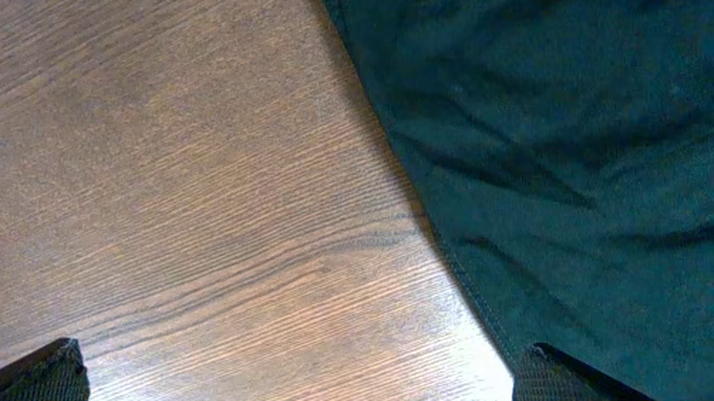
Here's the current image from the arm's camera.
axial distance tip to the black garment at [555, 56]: 18.3 centimeters
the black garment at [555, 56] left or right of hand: Right
